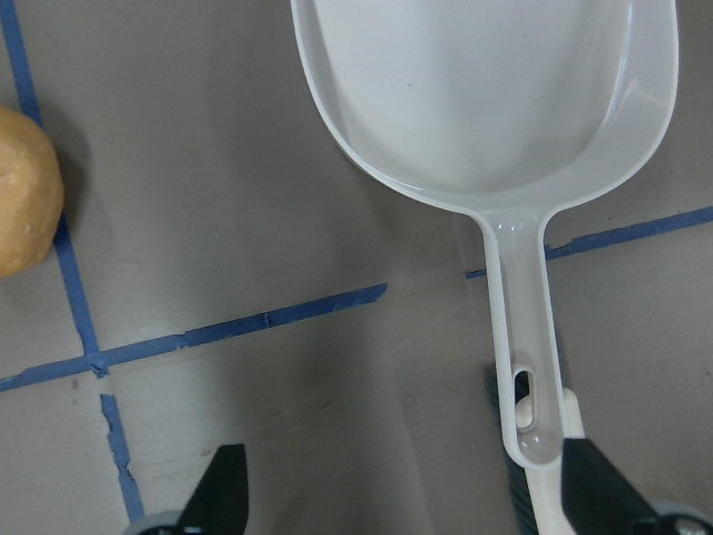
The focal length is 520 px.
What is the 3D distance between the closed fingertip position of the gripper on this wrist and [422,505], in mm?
211

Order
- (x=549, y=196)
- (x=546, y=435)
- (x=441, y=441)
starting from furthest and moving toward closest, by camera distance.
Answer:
(x=441, y=441) > (x=549, y=196) > (x=546, y=435)

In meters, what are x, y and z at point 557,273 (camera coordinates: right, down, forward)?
(0.132, 0.003, 0.345)

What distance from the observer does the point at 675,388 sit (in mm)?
358

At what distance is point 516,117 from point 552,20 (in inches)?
2.60

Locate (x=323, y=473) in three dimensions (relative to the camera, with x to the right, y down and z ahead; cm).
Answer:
(-2.3, 13.2, 33.5)

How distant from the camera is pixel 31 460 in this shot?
1.035 ft

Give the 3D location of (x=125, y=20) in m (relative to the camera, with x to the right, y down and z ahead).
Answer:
(-0.139, -0.148, 0.306)

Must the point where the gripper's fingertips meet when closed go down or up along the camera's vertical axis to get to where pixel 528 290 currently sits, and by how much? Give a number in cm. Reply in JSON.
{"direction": "up", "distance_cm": 4.7}

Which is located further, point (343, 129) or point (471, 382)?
point (471, 382)

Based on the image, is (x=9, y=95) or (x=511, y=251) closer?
(x=511, y=251)

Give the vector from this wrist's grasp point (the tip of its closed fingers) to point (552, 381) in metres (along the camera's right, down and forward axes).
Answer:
(0.084, -0.001, 0.099)

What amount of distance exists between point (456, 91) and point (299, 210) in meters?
0.125

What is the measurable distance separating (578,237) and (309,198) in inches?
7.11

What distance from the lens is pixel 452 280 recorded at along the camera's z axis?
33.7cm

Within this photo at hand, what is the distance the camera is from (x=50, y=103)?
0.999ft

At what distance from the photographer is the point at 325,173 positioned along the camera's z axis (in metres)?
0.324

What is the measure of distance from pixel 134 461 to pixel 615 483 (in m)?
0.293

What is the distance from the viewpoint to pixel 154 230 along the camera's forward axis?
1.034 feet

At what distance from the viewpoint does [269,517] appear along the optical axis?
33.3cm

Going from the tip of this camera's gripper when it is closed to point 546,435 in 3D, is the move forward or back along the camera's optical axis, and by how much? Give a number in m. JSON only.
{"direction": "forward", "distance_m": 0.097}

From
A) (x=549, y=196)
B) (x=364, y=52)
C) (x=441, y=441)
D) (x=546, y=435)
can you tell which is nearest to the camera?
(x=546, y=435)

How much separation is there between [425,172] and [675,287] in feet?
0.630

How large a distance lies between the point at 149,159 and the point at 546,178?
0.822ft

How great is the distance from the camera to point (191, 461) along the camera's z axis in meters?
0.326

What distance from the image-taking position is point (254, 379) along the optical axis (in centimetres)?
32.7
